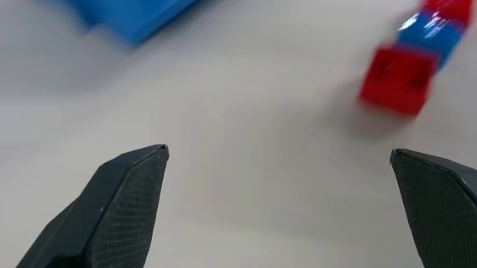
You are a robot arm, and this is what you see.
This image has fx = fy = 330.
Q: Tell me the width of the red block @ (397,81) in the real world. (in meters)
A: Around 0.031 m, I'd say.
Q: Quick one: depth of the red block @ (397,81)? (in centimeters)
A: 17.0 cm from the camera.
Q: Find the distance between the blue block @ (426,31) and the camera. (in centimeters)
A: Approximately 19.0 cm.
